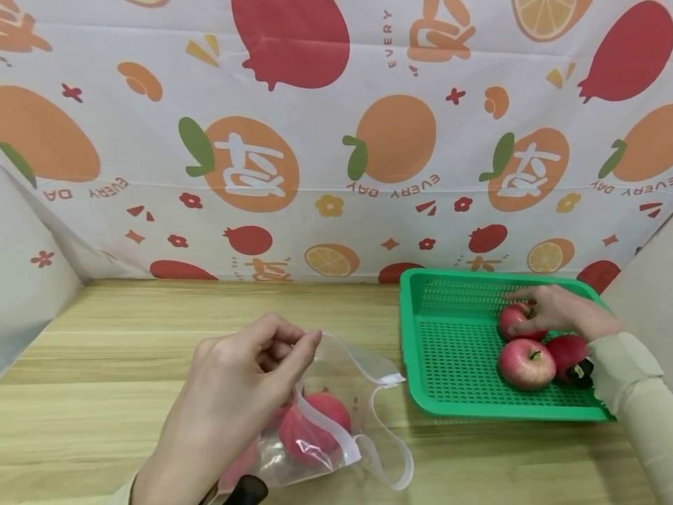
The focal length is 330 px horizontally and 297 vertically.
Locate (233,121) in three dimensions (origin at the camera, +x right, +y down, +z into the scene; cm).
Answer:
(-12.3, -17.6, 42.2)

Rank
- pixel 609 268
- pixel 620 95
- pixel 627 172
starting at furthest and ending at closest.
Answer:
pixel 609 268 > pixel 627 172 > pixel 620 95

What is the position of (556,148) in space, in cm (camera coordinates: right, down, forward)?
(33.2, -17.6, 46.0)

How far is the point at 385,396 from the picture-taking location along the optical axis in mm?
472

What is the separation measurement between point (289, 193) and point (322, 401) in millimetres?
312

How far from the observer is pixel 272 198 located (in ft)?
1.654

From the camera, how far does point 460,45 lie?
35.3 centimetres

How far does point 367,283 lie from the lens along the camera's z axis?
67.0cm

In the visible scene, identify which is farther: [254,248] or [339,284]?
[339,284]

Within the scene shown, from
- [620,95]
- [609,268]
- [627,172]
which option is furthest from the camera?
[609,268]

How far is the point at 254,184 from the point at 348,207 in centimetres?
13.8

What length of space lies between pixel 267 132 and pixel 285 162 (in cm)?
4.7

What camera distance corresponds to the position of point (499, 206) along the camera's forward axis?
53.1 cm

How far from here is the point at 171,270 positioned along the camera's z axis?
2.110 feet

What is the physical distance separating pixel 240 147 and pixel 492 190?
0.378 metres

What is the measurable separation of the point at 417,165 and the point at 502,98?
14.0 cm

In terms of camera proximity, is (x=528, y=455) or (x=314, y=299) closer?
(x=528, y=455)

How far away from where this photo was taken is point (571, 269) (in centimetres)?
64.9

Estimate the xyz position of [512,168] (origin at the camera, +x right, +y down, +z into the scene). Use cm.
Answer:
(26.9, -14.4, 47.5)

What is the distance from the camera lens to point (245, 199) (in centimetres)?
50.5

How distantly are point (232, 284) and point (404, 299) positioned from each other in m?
0.331

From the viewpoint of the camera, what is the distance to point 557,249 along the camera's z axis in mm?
610
